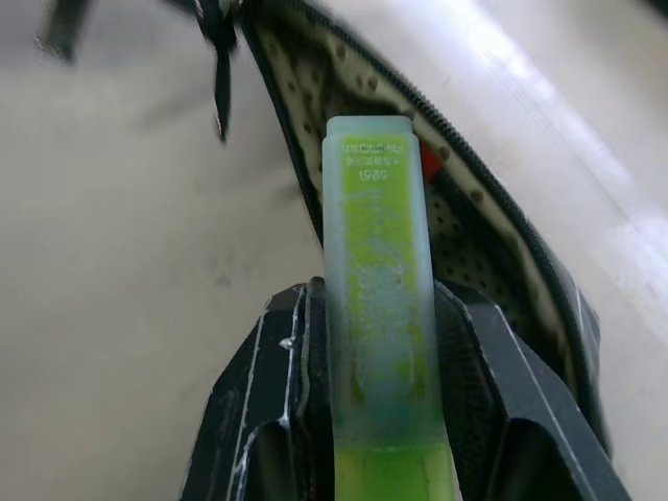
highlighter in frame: Y
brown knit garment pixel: no brown knit garment in this image
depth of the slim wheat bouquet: slim wheat bouquet not visible
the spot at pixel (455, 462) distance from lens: 3.0 in
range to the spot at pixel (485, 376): 2.5 in
